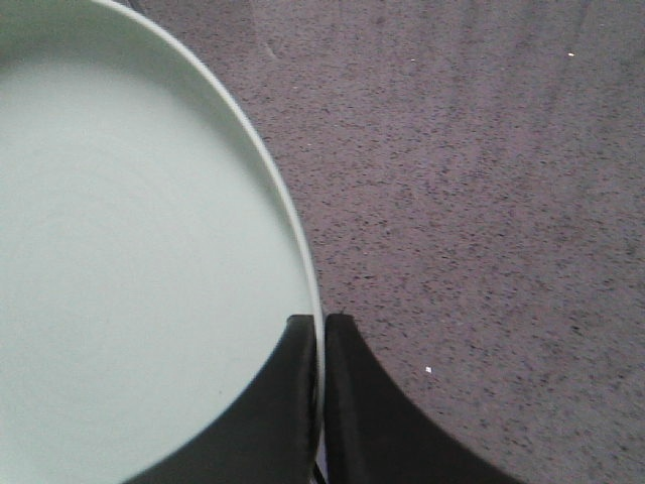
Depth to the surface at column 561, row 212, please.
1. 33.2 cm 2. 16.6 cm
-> 1.
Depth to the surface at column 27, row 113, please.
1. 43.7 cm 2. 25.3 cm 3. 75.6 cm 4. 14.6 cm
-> 4.
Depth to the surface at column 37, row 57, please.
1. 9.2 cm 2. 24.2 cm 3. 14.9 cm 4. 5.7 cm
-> 3.
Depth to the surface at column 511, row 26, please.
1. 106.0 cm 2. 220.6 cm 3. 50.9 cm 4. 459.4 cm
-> 3.
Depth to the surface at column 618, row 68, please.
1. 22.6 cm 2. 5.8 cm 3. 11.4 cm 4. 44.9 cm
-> 4.
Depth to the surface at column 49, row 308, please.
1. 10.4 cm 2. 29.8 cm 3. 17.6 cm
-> 1.
